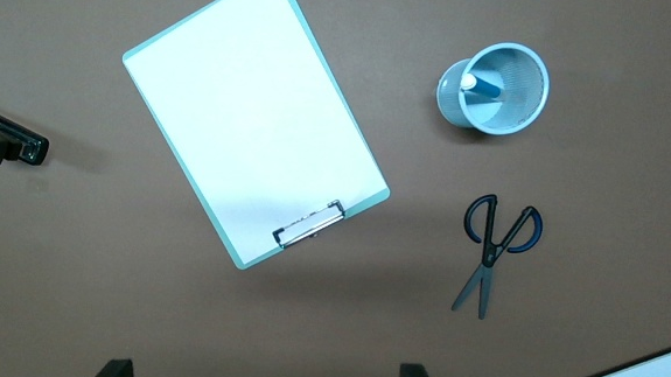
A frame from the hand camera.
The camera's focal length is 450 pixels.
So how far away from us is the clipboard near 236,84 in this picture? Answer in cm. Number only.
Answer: 55.4
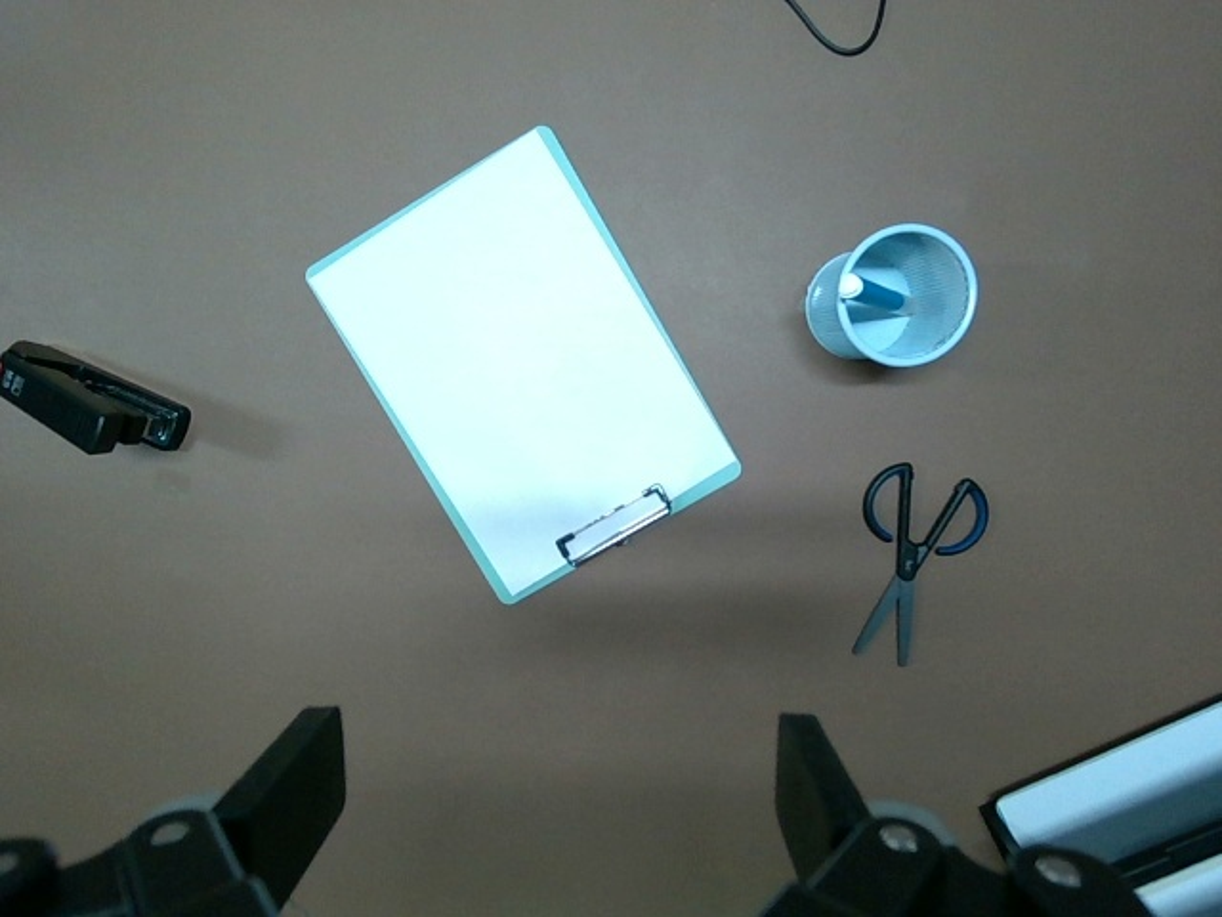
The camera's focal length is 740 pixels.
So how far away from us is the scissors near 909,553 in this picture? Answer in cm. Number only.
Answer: 58.2
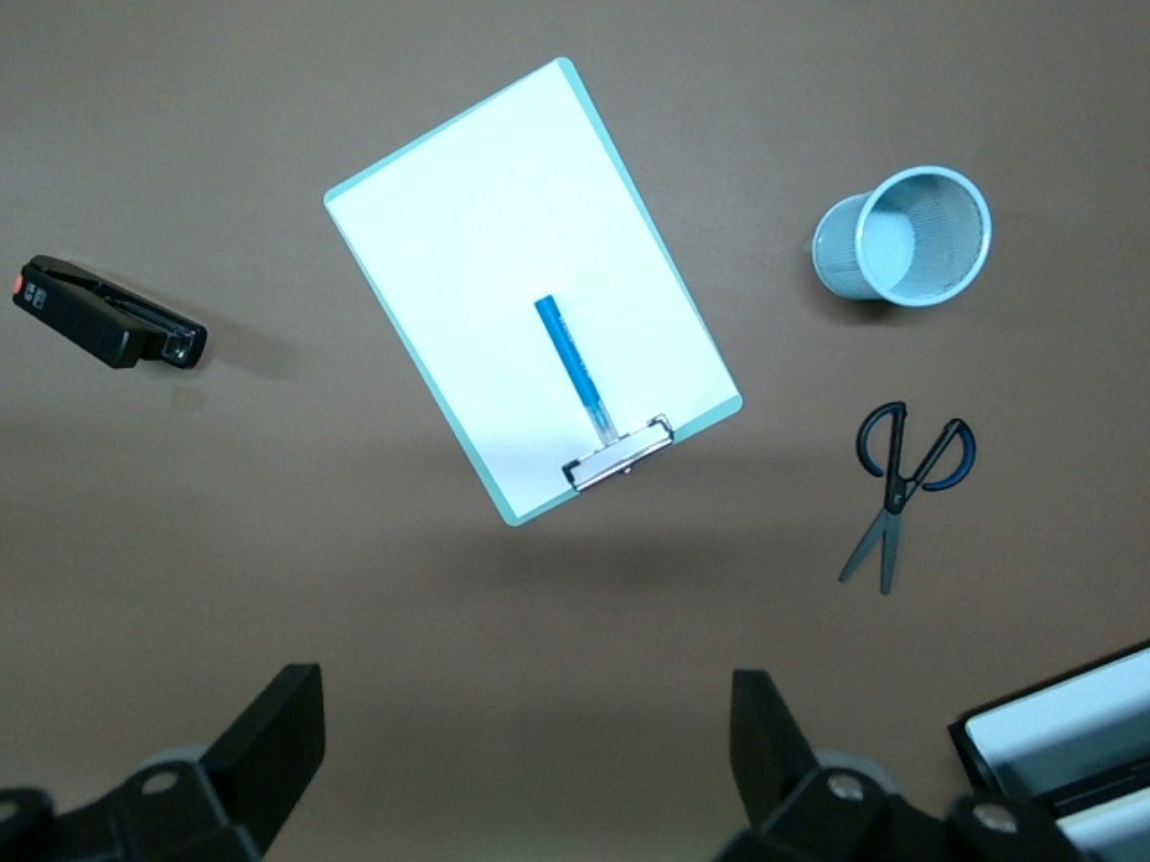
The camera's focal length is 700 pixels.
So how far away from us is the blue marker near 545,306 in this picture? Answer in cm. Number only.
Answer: 54.8
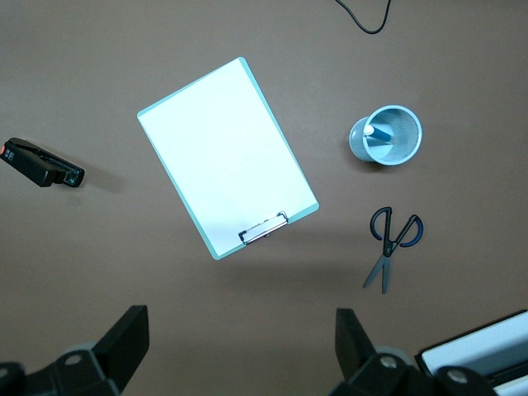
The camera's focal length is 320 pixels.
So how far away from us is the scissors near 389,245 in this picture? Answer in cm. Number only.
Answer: 58.9
